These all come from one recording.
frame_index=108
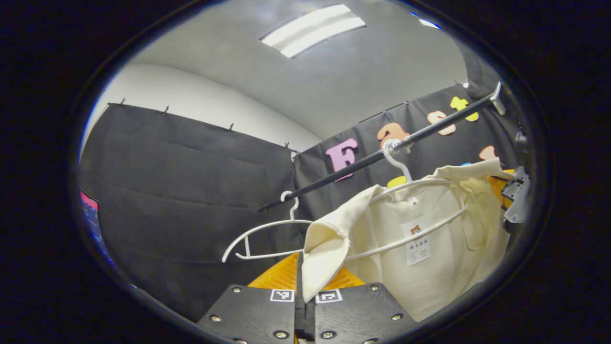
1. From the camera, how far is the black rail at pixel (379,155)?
27.7 centimeters.
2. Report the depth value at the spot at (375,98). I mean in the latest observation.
208.0 centimeters.
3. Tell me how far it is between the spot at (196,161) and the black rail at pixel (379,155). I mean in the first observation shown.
104.4 centimeters.
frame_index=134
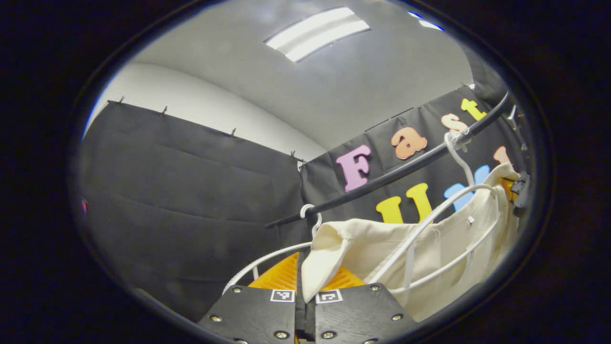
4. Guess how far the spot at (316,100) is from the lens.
204.1 centimeters.
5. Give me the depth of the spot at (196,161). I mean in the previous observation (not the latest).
84.2 centimeters.
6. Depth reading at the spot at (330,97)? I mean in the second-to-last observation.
212.7 centimeters.
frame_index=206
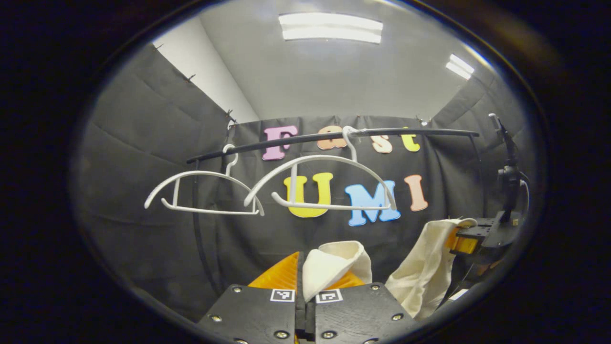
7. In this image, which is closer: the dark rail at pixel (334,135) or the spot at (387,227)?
The dark rail at pixel (334,135).
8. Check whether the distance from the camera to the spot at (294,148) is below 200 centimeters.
Yes.
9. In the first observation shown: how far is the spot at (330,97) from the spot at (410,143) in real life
230.1 centimeters.
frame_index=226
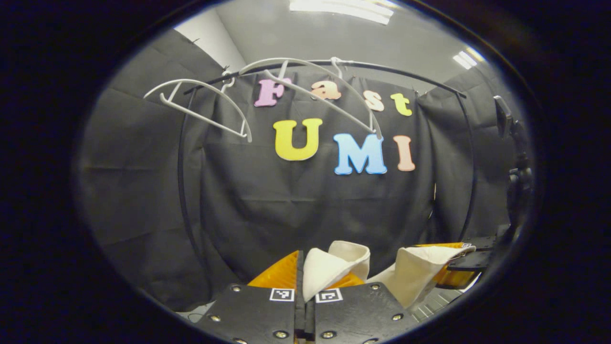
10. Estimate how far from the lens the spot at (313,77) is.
108.1 centimeters.
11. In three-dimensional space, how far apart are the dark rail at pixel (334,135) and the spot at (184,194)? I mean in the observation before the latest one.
92.7 centimeters.
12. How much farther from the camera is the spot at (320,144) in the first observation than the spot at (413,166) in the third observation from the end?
123.8 centimeters.
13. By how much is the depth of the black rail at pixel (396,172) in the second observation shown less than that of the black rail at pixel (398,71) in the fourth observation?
7.7 centimeters.
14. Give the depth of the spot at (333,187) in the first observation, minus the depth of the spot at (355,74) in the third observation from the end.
-49.3 centimeters.
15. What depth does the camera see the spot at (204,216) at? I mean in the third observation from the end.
64.2 centimeters.
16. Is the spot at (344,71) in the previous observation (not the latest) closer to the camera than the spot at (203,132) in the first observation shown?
No.
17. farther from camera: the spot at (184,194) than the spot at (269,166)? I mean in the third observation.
No.
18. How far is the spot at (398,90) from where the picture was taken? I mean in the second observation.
175.8 centimeters.
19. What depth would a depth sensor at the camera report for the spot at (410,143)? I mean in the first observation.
23.4 centimeters.
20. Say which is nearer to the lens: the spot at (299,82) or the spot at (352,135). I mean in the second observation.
The spot at (299,82).
